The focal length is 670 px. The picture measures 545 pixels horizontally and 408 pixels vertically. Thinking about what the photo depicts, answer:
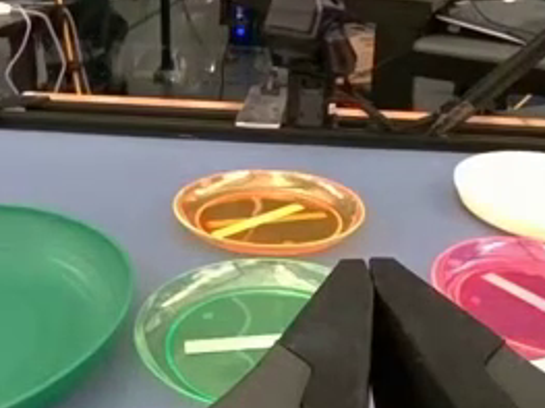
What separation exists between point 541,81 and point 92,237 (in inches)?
29.85

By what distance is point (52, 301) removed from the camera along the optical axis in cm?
43.9

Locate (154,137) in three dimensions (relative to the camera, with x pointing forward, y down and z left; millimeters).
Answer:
(760, -76, 132)

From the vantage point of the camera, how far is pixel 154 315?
0.427 m

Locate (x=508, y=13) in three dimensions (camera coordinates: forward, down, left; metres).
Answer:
(1.140, -0.334, -0.414)

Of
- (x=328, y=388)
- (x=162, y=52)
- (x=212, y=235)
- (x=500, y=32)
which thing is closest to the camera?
(x=328, y=388)

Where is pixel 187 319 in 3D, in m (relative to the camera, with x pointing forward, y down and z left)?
(0.423, 0.071, 0.052)

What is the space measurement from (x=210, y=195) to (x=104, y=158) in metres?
0.161

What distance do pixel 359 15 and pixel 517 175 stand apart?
0.488 meters

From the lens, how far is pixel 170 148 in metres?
0.733

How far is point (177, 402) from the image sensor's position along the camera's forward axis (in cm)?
35.5

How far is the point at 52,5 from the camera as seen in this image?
87.03 inches

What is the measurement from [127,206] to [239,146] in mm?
195

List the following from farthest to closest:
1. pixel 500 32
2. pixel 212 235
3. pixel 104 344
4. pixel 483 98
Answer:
pixel 500 32, pixel 483 98, pixel 212 235, pixel 104 344

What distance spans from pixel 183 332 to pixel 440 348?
1.150 feet

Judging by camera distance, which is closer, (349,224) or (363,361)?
(363,361)

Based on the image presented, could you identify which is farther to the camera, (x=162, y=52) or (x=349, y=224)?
(x=162, y=52)

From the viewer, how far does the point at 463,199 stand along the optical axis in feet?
2.002

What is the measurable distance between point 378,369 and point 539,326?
15.00 inches

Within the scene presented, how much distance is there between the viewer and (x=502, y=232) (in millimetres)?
563

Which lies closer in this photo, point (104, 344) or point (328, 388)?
point (328, 388)

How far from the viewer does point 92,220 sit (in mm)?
559

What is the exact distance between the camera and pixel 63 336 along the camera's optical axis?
404mm
